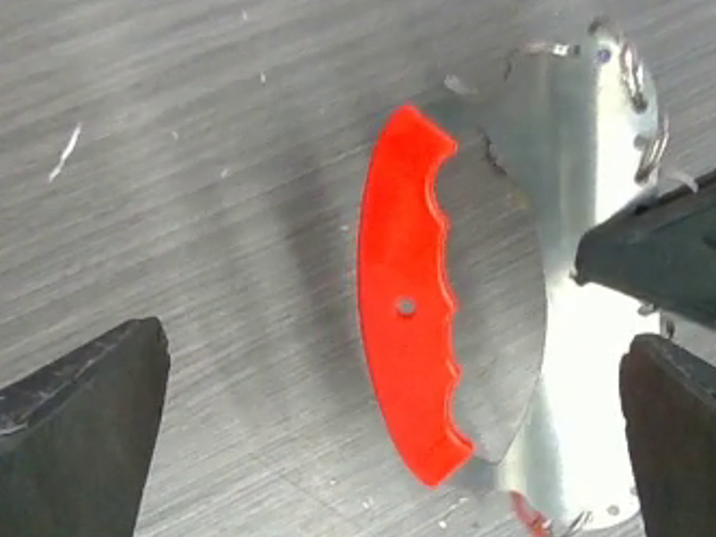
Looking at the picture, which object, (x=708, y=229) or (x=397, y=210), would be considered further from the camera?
(x=397, y=210)

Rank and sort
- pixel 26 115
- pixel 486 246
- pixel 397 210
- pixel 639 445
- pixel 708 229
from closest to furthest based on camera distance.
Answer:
pixel 639 445 < pixel 708 229 < pixel 397 210 < pixel 26 115 < pixel 486 246

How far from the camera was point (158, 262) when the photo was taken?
0.337m

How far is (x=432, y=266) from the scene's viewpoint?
0.246 meters

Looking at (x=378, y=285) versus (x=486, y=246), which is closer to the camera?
(x=378, y=285)

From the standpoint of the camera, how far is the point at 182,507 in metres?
0.335

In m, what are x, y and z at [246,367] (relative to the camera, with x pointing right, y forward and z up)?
(-0.044, 0.342, -0.039)

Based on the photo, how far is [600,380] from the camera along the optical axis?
0.262 meters

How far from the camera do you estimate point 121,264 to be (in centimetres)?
33.4

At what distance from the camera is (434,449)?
0.855 ft

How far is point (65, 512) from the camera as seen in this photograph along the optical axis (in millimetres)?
109

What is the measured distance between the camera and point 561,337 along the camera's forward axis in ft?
0.864

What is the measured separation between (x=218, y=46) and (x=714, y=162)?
234mm

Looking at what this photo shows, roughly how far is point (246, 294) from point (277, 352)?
0.026m

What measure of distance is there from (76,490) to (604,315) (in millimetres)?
190

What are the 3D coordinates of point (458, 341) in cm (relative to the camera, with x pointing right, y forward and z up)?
(4.3, 36.1, -3.1)

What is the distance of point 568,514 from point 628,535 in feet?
0.394

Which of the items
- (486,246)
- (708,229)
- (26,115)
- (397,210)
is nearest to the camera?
(708,229)

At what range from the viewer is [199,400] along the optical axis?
1.108 feet

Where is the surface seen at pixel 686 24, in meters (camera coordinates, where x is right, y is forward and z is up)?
(0.157, 0.392, 0.117)

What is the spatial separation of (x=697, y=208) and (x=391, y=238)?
0.281ft
